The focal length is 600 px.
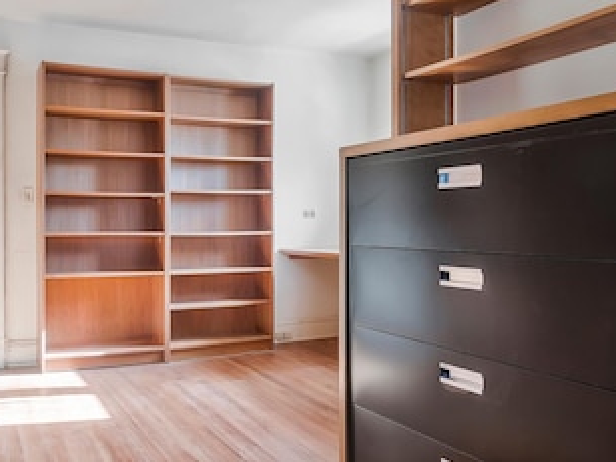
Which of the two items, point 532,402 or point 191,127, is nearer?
point 532,402

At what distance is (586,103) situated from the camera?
1.40 m

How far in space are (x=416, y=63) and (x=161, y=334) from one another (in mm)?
2680

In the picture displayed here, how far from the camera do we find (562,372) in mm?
1457

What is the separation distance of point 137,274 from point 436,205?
2.69 meters

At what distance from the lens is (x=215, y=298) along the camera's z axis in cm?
464

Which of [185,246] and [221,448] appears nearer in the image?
[221,448]

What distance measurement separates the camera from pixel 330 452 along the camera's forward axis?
2.56 meters

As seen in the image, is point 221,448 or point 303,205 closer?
point 221,448

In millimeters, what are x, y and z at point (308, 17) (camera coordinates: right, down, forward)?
(-26, -1496, 4274)

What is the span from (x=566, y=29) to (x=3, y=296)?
3.56 meters

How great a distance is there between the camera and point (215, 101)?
15.1 ft

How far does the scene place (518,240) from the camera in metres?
1.55

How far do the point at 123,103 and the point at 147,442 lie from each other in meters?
2.53

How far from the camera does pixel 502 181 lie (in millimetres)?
1584

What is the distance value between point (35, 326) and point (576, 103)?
3.59 m

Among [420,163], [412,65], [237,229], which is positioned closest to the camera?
[420,163]

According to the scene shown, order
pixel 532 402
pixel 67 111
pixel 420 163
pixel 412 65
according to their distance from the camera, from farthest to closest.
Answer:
1. pixel 67 111
2. pixel 412 65
3. pixel 420 163
4. pixel 532 402

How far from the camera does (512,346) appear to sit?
1.57m

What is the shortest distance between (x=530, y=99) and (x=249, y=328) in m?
3.14

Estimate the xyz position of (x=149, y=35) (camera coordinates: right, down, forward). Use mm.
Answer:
(-1187, -1459, 4330)

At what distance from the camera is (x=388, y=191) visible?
6.34 feet

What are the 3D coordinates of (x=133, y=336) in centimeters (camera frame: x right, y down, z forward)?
(-128, 77, 422)
